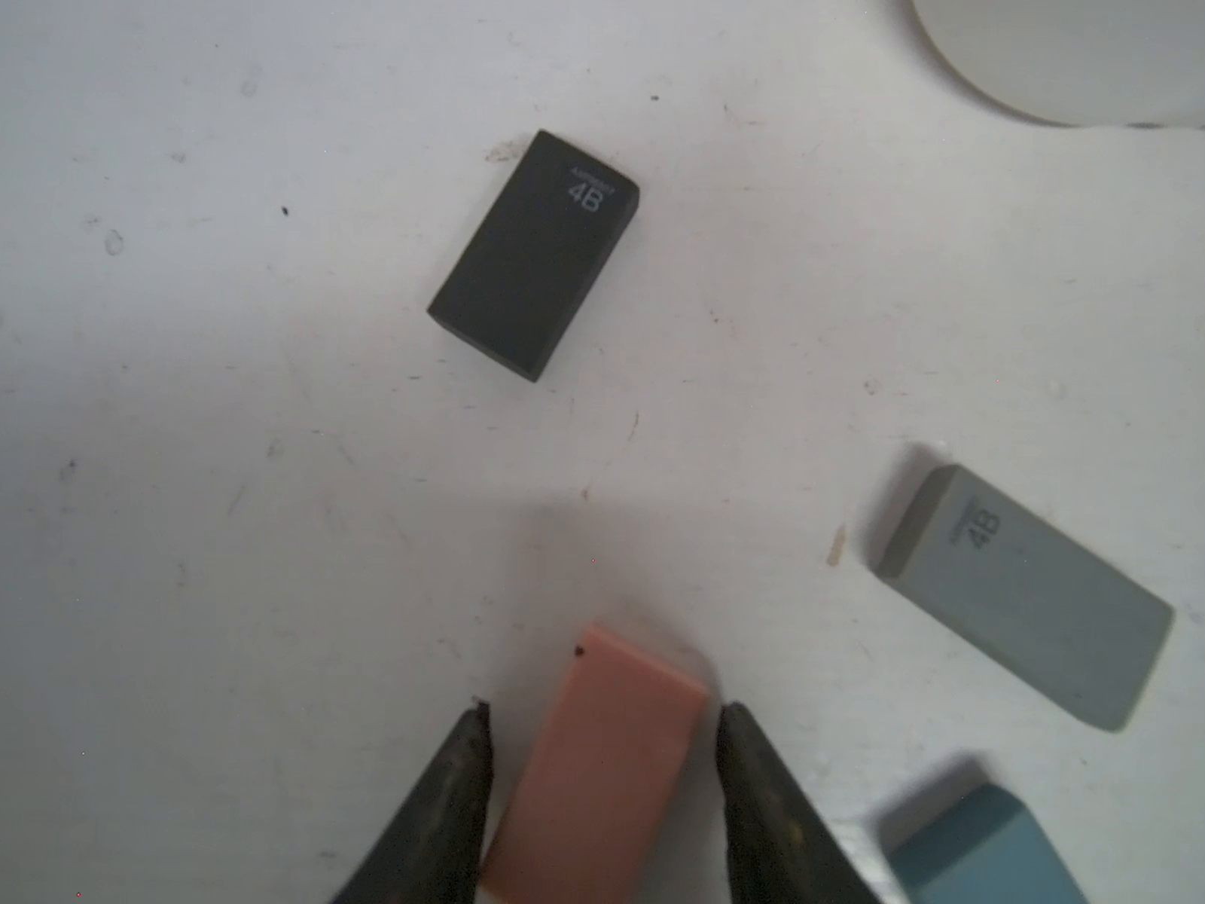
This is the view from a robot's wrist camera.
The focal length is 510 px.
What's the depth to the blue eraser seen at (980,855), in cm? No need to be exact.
9 cm

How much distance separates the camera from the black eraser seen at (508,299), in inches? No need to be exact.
4 in

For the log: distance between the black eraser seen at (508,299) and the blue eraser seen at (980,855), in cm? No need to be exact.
12 cm

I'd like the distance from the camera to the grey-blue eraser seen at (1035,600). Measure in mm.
91 mm

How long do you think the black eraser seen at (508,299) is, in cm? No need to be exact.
4 cm

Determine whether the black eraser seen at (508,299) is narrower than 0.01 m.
no

